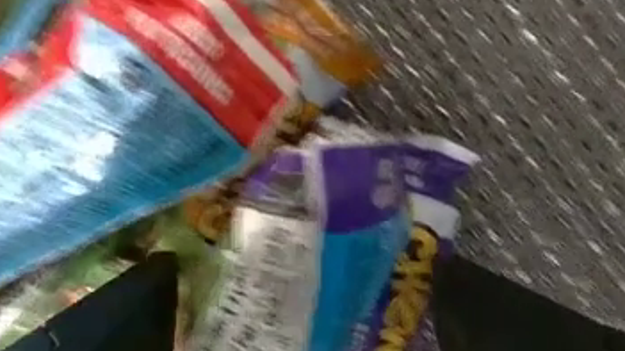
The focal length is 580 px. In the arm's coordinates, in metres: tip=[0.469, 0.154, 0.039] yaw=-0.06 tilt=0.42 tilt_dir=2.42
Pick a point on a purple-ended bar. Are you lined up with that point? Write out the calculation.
Purple-ended bar: pixel (321, 316)
Where the gripper would land: (305, 277)
Gap right in the picture ≈ 0.006 m
Gap up in the picture ≈ -0.003 m
Picture right, in the arm's axes = (cos(yaw), sin(yaw)) = (cos(-0.06), sin(-0.06)) = (0.998, -0.060)
Picture up, in the arm's axes = (-sin(yaw), cos(yaw)) = (0.060, 0.998)
Move = gap right * picture right + gap up * picture up = 0.006 * (0.998, -0.060) + (-0.003) * (0.060, 0.998) = (0.006, -0.003) m
New position = tip + move = (0.469, 0.154) + (0.006, -0.003) = (0.475, 0.151) m
Length of the move = sqrt(0.006^2 + (-0.003)^2) = 0.007 m
Lined up (within 0.02 m)? 0.007 < 0.02, so yes
